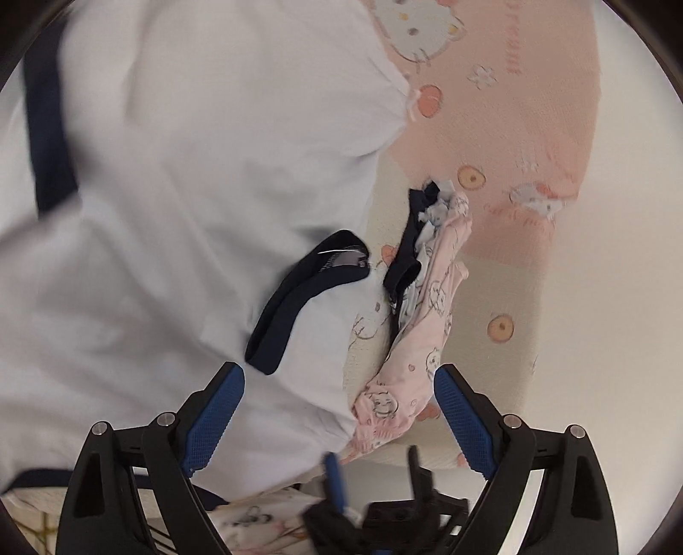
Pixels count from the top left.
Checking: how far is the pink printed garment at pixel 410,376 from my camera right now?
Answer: 0.292 m
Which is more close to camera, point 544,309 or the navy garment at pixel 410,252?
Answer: the navy garment at pixel 410,252
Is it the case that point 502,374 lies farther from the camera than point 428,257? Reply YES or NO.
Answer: YES
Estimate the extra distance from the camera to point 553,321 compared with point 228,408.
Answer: 0.352 m
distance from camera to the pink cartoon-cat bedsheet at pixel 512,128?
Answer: 0.361 m
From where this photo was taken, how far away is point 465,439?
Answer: 0.071 m
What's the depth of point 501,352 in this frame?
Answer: 0.442 m
